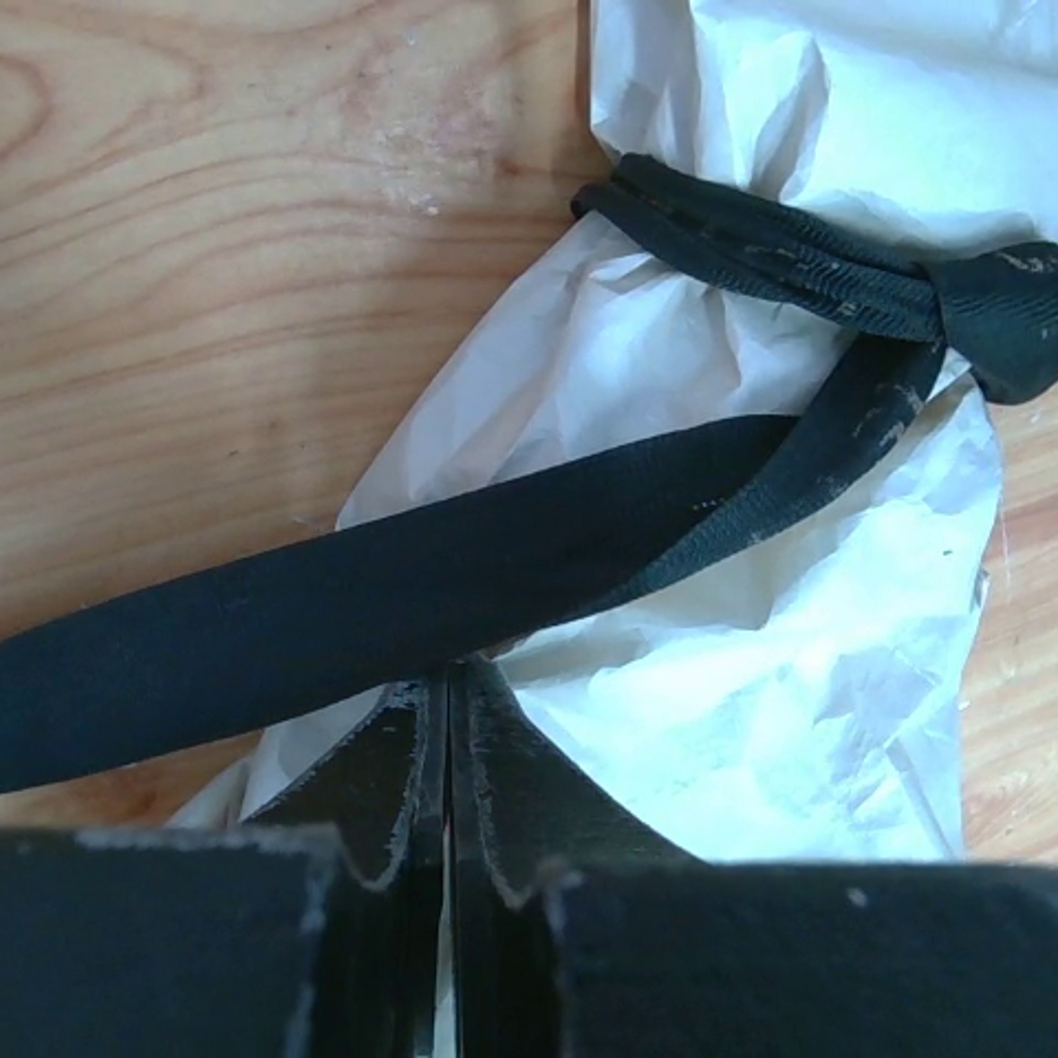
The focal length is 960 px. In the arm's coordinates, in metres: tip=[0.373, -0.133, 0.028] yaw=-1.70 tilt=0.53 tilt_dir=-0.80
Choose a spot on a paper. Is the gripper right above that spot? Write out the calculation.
Paper: at (968, 126)
Going straight down, the gripper lands at: (413, 592)
Offset right in the picture ≈ 0.060 m
Offset up in the picture ≈ 0.076 m
Picture right, in the arm's axes = (cos(yaw), sin(yaw)) = (cos(-1.70), sin(-1.70)) = (-0.129, -0.992)
Picture up, in the arm's axes = (-sin(yaw), cos(yaw)) = (0.992, -0.129)
Move = offset right × picture right + offset up × picture up = 0.060 × (-0.129, -0.992) + 0.076 × (0.992, -0.129) = (0.068, -0.069) m
Goal = tip + move = (0.373, -0.133) + (0.068, -0.069) = (0.441, -0.202) m
Length of the move = √(0.068² + (-0.069)²) = 0.097 m
Lined up (within 0.02 m)? 0.097 ≥ 0.02, so no
